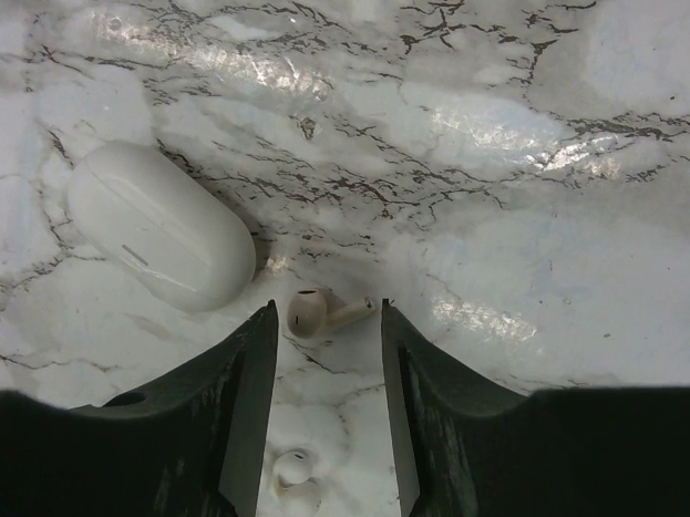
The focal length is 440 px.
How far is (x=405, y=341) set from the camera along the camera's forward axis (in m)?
0.107

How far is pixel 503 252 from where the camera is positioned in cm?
15.6

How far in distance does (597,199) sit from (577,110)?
0.031 m

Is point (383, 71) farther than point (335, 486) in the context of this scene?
No

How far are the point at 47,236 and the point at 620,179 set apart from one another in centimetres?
21.1

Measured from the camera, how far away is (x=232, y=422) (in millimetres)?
88

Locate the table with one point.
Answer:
(486,157)

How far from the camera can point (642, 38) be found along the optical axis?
0.135 m

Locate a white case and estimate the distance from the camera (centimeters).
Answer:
(161,240), 13.9 centimeters

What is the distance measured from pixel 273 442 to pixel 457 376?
0.412ft

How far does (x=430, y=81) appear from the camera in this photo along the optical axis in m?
0.143

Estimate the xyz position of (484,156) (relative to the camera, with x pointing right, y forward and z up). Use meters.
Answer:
(0.048, 0.148, 0.035)

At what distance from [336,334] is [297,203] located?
0.053 meters

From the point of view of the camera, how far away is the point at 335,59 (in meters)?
0.143

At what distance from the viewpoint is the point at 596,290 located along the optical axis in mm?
158

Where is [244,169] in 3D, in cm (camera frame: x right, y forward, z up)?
(-3.6, 15.4, 3.1)

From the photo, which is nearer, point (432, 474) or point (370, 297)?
point (432, 474)

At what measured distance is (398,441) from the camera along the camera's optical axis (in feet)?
0.336

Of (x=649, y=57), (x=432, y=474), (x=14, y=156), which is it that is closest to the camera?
(x=432, y=474)
